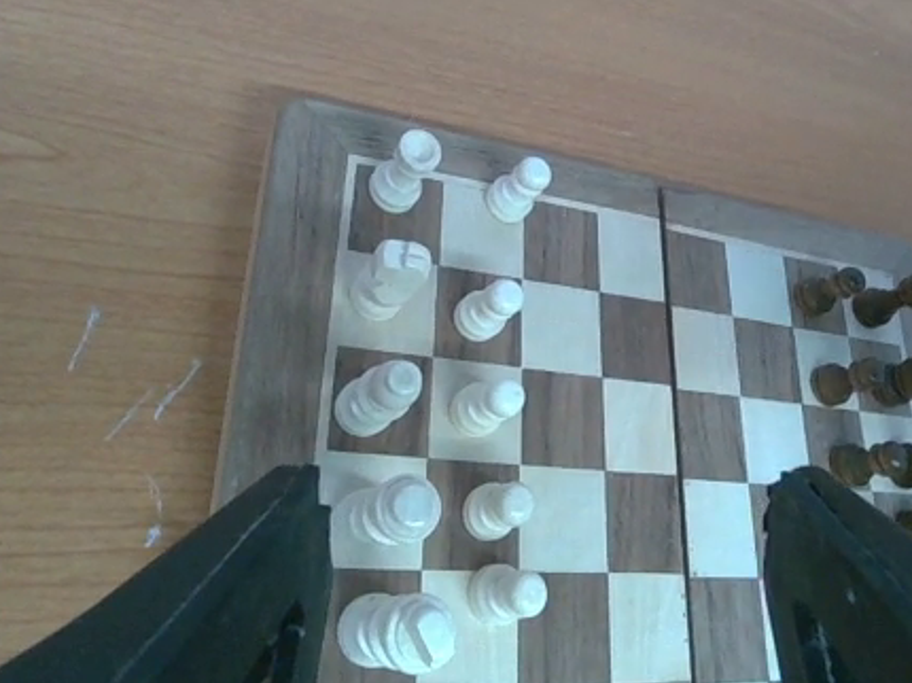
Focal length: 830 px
Looking at the image, does the pawn near x=505, y=592 sit to the right of the end effector? True or false?
False.
Looking at the image, does the white chessmen near x=397, y=183 sit to the right of the end effector? True or false?
False.
Looking at the image, does the dark brown rook near x=872, y=306 sit to the right of the end effector? True or false?
True.
Give me the depth of the white chessmen near x=397, y=183. Roughly is fine. Tell me briefly.
It's about 261 millimetres away.
Which way in the onboard image, up or down, gets the tool pointing at the pawn near x=505, y=592? Tell me briefly.
I'd say down.
Would the hand remain short of the dark brown rook near x=872, y=306 following a 100 millimetres forward move along its axis? True or false?
True.
